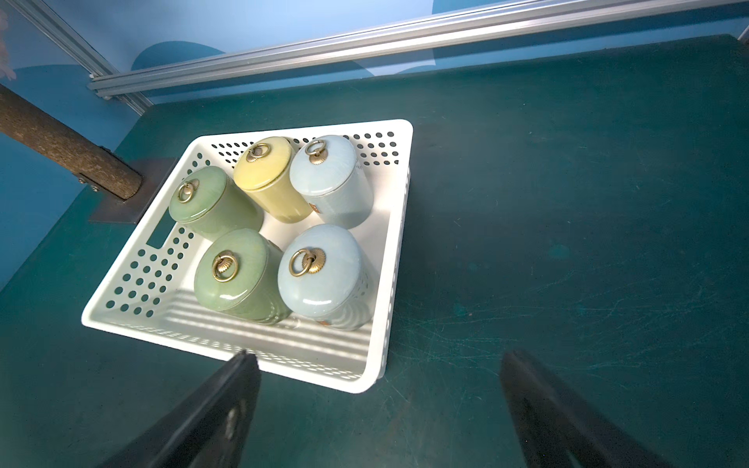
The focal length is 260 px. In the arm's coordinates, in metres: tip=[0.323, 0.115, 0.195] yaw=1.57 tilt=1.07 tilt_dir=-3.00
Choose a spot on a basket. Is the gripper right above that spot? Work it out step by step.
Basket: at (141, 304)
Spot straight below the gripper: (424, 396)
Gap right in the picture: about -0.339 m
Gap up in the picture: about 0.091 m
Picture right, in the arm's axes = (cos(yaw), sin(yaw)) = (cos(1.57), sin(1.57)) = (0.001, 1.000)
Picture up, in the arm's axes = (-sin(yaw), cos(yaw)) = (-1.000, 0.001)
Move = gap right * picture right + gap up * picture up = -0.339 * (0.001, 1.000) + 0.091 * (-1.000, 0.001) = (-0.091, -0.339) m
New position = tip + move = (0.323, 0.115) + (-0.091, -0.339) = (0.232, -0.224) m
Distance to move = sqrt((-0.091)^2 + (-0.339)^2) = 0.351 m
Lined up (within 0.02 m)? 0.351 >= 0.02, so no
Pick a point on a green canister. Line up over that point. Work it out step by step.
Green canister: at (238, 265)
Spot straight below the gripper: (424, 396)
Gap right in the picture: about -0.160 m
Gap up in the picture: about 0.098 m
Picture right, in the arm's axes = (cos(yaw), sin(yaw)) = (cos(1.57), sin(1.57)) = (0.001, 1.000)
Picture up, in the arm's axes = (-sin(yaw), cos(yaw)) = (-1.000, 0.001)
Move = gap right * picture right + gap up * picture up = -0.160 * (0.001, 1.000) + 0.098 * (-1.000, 0.001) = (-0.098, -0.160) m
New position = tip + move = (0.323, 0.115) + (-0.098, -0.160) = (0.225, -0.045) m
Distance to move = sqrt((-0.098)^2 + (-0.160)^2) = 0.188 m
Lined up before the move (within 0.02 m)? 0.188 >= 0.02, so no
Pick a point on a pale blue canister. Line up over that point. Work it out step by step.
Pale blue canister: at (326, 270)
Spot straight below the gripper: (424, 396)
Gap right in the picture: about -0.068 m
Gap up in the picture: about 0.085 m
Picture right, in the arm's axes = (cos(yaw), sin(yaw)) = (cos(1.57), sin(1.57)) = (0.001, 1.000)
Picture up, in the arm's axes = (-sin(yaw), cos(yaw)) = (-1.000, 0.001)
Move = gap right * picture right + gap up * picture up = -0.068 * (0.001, 1.000) + 0.085 * (-1.000, 0.001) = (-0.085, -0.068) m
New position = tip + move = (0.323, 0.115) + (-0.085, -0.068) = (0.238, 0.047) m
Distance to move = sqrt((-0.085)^2 + (-0.068)^2) = 0.109 m
Lined up before the move (within 0.02 m)? 0.109 >= 0.02, so no
